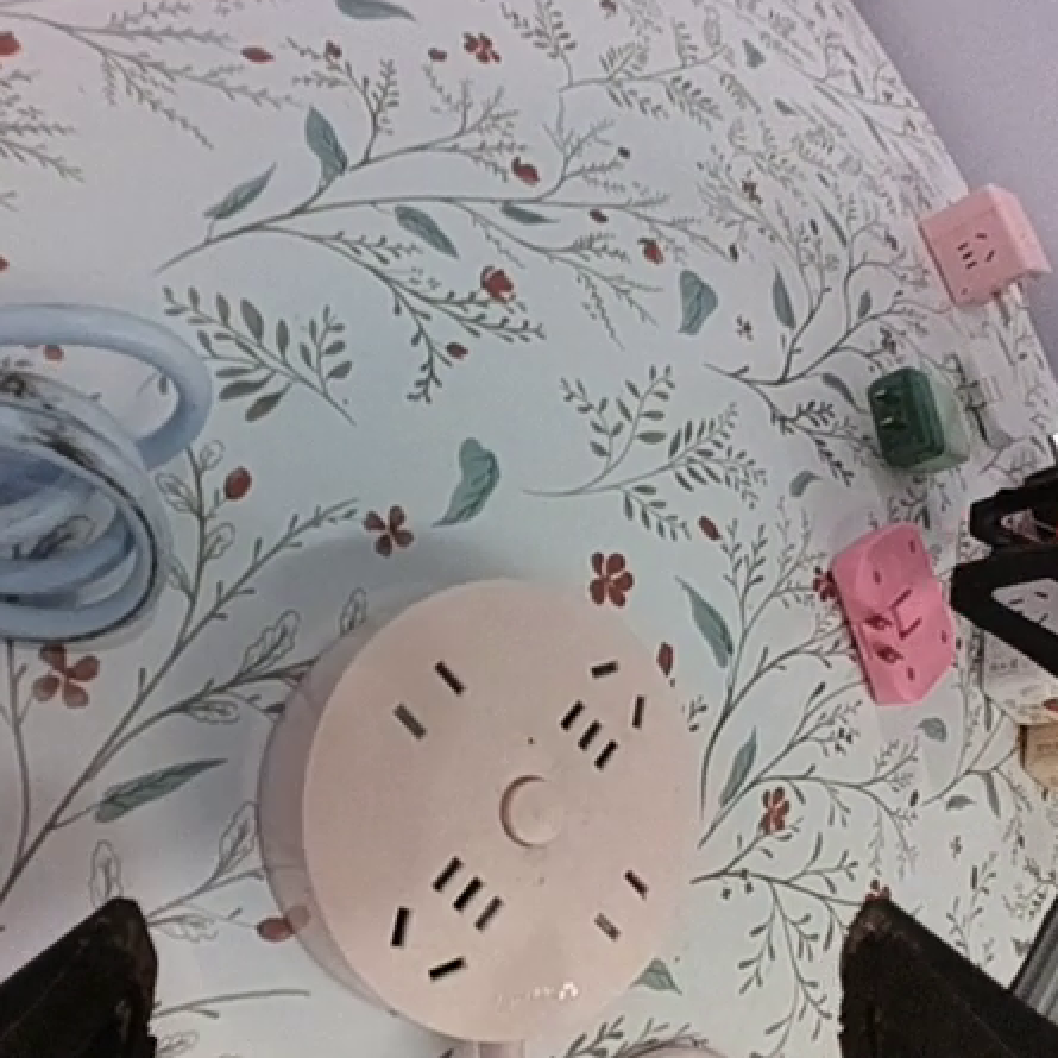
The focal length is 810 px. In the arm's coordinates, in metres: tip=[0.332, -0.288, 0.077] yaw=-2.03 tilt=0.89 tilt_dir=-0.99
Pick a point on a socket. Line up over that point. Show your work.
Socket: at (481, 814)
Where the gripper would land: (340, 902)
Offset right in the picture ≈ 0.030 m
Offset up in the picture ≈ 0.017 m
Picture right, in the arm's axes = (cos(yaw), sin(yaw)) = (cos(-2.03), sin(-2.03)) = (-0.443, -0.896)
Picture up, in the arm's axes = (-sin(yaw), cos(yaw)) = (0.896, -0.443)
Move = offset right * picture right + offset up * picture up = 0.030 * (-0.443, -0.896) + 0.017 * (0.896, -0.443) = (0.002, -0.034) m
Target = tip + move = (0.332, -0.288) + (0.002, -0.034) = (0.334, -0.322) m
Length of the move = sqrt(0.002^2 + (-0.034)^2) = 0.034 m
Lined up before the move (within 0.02 m)? 0.034 >= 0.02, so no
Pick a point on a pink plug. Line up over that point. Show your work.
Pink plug: at (897, 614)
Where the gripper would land: (340, 902)
Offset right in the picture ≈ 0.217 m
Offset up in the picture ≈ 0.080 m
Picture right, in the arm's axes = (cos(yaw), sin(yaw)) = (cos(-2.03), sin(-2.03)) = (-0.443, -0.896)
Picture up, in the arm's axes = (-sin(yaw), cos(yaw)) = (0.896, -0.443)
Move = offset right * picture right + offset up * picture up = 0.217 * (-0.443, -0.896) + 0.080 * (0.896, -0.443) = (-0.024, -0.230) m
Target = tip + move = (0.332, -0.288) + (-0.024, -0.230) = (0.308, -0.518) m
Length of the move = sqrt((-0.024)^2 + (-0.230)^2) = 0.231 m
Lined up before the move (within 0.02 m)? 0.231 >= 0.02, so no
